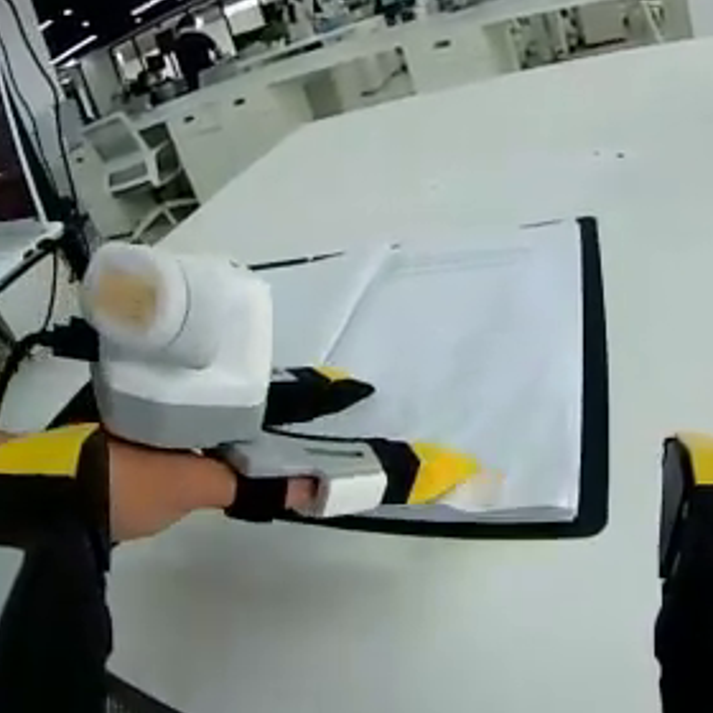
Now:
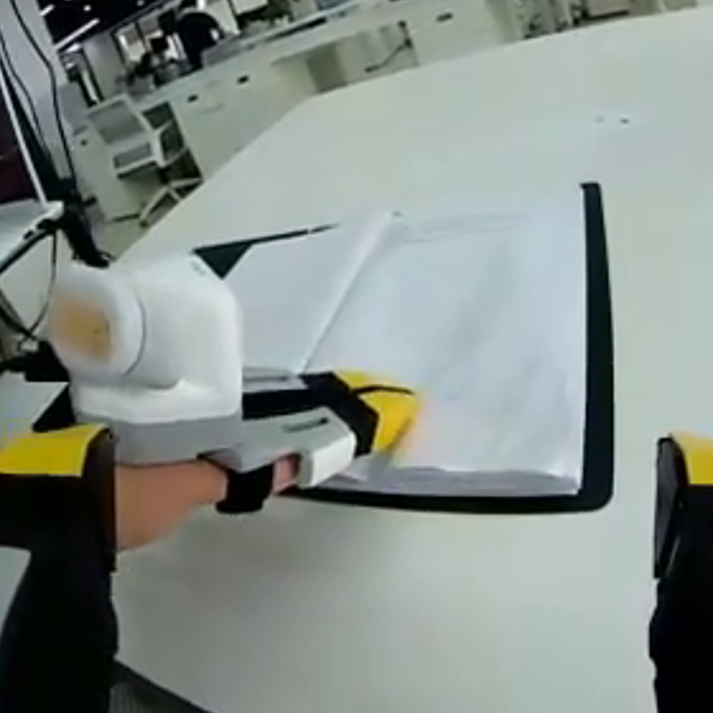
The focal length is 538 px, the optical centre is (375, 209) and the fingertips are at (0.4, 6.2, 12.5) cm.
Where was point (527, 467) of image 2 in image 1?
[526, 497]
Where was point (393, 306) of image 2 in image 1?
[393, 338]
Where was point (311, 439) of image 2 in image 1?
[334, 466]
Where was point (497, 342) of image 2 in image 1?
[497, 374]
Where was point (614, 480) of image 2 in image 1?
[609, 507]
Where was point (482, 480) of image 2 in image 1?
[482, 508]
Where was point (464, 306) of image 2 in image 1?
[464, 340]
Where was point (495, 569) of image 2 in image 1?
[496, 593]
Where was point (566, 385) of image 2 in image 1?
[564, 417]
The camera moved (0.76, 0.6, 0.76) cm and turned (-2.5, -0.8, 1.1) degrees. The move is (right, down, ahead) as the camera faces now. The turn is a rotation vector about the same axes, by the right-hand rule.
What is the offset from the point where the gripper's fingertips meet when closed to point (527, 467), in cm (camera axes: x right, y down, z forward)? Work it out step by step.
Same point in image 1: (526, 497)
Lens distortion: too large to triangulate
Depth ≈ 22.4 cm
Right of the camera ≈ 7.1 cm
Down from the camera ≈ 12.1 cm
From the fingertips = (right, down, depth) − fingertips = (7.1, 12.1, 22.4) − (0.4, 6.2, 12.5) = (6.7, 5.9, 9.9) cm
Between the fingers? no
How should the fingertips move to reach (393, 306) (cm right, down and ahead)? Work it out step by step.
Same point in image 1: (393, 338)
Lens distortion: small
With the camera's turn undone = (393, 338) rotated by (2.5, 0.8, -1.1) degrees = (403, 313)
Parallax in x = 403 − 393 = 10 px
Pixels from centre = 403 − 375 = 28 px
Depth = (focal length × move right − pixels from centre × move ahead) ÷ parallax = (538 × 0.76 − 28 × 0.76) ÷ 10 = (408.88 − 21.28) ÷ 10 = 387.6 ÷ 10 = 38.8 cm
Right of the camera = (x − centre x) × depth ÷ focal length = (393 − 375) × 38.8 ÷ 538 = 1.3 cm
Down from the camera = (y − centre y) × depth ÷ focal length = (306 − 209) × 38.8 ÷ 538 = 7.0 cm
From the fingertips = (right, down, depth) − fingertips = (1.3, 7.0, 38.8) − (0.4, 6.2, 12.5) = (0.9, 0.8, 26.3) cm
Between the fingers? no
